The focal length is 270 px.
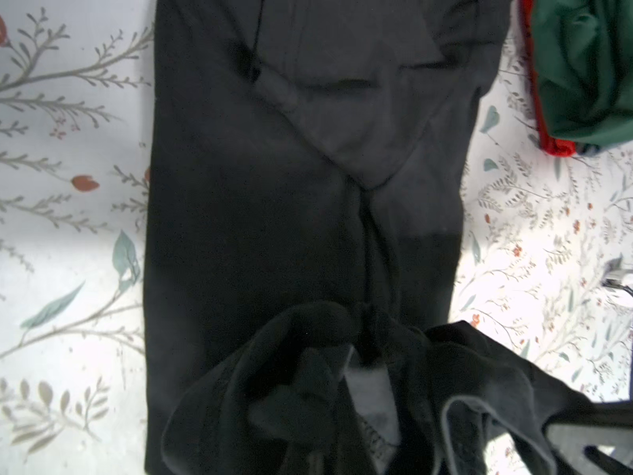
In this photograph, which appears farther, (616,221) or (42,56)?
(616,221)

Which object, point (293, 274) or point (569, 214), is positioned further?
point (569, 214)

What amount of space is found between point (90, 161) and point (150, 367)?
0.103 m

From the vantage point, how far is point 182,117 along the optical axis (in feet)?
0.448

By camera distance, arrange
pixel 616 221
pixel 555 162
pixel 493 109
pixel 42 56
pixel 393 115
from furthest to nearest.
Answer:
1. pixel 616 221
2. pixel 555 162
3. pixel 493 109
4. pixel 393 115
5. pixel 42 56

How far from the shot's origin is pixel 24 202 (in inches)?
4.90

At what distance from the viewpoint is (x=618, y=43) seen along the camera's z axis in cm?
20.5

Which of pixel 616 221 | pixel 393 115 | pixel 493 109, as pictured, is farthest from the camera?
pixel 616 221

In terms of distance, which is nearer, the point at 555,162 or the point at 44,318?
the point at 44,318

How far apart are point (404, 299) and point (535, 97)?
9.86 inches

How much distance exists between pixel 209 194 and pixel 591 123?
326 millimetres

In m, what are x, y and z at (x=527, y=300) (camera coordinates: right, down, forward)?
(0.243, 0.068, 0.297)

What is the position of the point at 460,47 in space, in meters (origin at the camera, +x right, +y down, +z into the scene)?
(0.103, -0.126, 0.185)

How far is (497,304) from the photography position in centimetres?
27.5

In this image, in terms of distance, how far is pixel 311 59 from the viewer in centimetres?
15.0

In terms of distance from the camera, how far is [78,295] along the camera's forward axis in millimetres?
135

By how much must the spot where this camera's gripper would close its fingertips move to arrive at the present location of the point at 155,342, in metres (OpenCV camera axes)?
(-0.088, 0.002, 0.051)

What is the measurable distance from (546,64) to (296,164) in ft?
0.859

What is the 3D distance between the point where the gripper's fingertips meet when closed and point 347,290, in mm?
81

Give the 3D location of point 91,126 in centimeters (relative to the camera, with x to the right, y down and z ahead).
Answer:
(-10.7, -5.0, 13.1)

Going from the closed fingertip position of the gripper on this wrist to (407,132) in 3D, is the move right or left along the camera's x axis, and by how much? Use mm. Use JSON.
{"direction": "right", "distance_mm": 57}

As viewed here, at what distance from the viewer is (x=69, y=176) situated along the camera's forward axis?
13.0 cm

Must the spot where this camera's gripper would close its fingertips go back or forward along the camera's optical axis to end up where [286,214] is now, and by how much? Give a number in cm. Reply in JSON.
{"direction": "forward", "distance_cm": 6.3}

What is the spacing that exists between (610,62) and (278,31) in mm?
273

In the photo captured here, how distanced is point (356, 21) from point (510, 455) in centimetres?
44.9

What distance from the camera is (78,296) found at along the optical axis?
135 millimetres

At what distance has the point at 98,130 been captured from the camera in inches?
5.22
